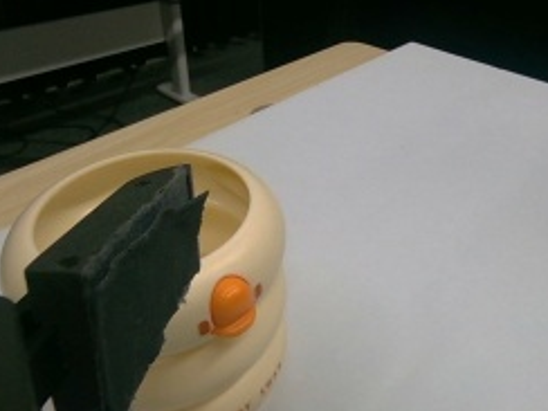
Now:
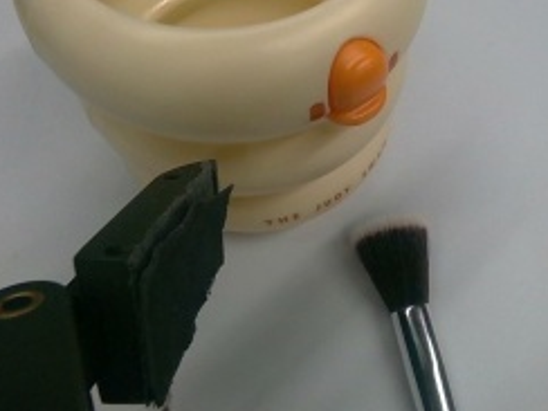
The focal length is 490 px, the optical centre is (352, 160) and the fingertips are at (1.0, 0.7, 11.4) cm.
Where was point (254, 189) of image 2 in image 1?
[165, 405]
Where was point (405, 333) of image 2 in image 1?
out of view
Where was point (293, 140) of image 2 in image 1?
[195, 355]
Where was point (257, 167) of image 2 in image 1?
[166, 381]
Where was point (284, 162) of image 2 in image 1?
[190, 376]
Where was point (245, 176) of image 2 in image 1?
[157, 391]
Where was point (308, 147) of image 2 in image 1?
[207, 360]
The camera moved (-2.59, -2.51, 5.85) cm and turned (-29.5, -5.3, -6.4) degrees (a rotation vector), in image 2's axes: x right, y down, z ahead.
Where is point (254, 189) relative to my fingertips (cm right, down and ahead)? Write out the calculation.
In image 1: (165, 405)
Lens distortion: small
Without the rotation = (165, 405) rotated by (29.5, 5.3, 6.4) degrees = (221, 116)
Parallax in y = 116 - 189 = -73 px
Pixels from centre = 116 - 160 = -44 px
Depth = (focal length × move down - pixels from centre × move ahead) / parallax = (490 × (-2.51) - (-44) × 5.85) / (-73) = (-1229.9 - (-257.4)) / (-73) = -972.5 / (-73) = 13.3 cm
Right of the camera = (x - centre x) × depth / focal length = (254 - 352) × 13.3 / 490 = -2.7 cm
Down from the camera = (y - centre y) × depth / focal length = (189 - 160) × 13.3 / 490 = 0.8 cm
Offset = (right, down, depth) - fingertips = (-2.7, 0.8, 13.3) - (1.0, 0.7, 11.4) = (-3.7, 0.1, 1.9) cm
Would the fingertips close on that exact spot? no
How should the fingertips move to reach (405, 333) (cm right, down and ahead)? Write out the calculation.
In image 1: out of view, so can't triangulate
Estimated depth ≈ 16.2 cm
Right of the camera = (x - centre x) × depth / focal length = (405 - 352) × 16.2 / 490 = 1.8 cm
Down from the camera = (y - centre y) × depth / focal length = (333 - 160) × 16.2 / 490 = 5.7 cm
Offset = (right, down, depth) - fingertips = (1.8, 5.7, 16.2) - (1.0, 0.7, 11.4) = (0.8, 5.0, 4.8) cm
Would the fingertips close on that exact spot? no
